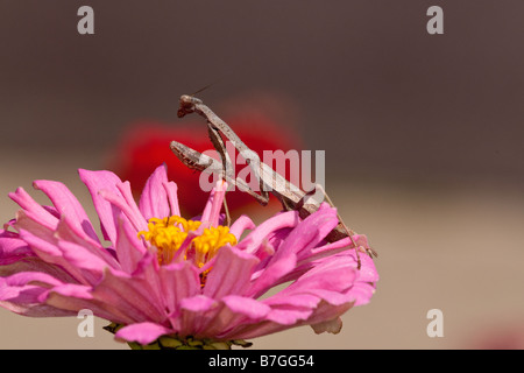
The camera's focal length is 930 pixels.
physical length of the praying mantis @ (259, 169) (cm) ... 6
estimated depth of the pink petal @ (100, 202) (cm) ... 19
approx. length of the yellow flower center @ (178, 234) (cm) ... 2
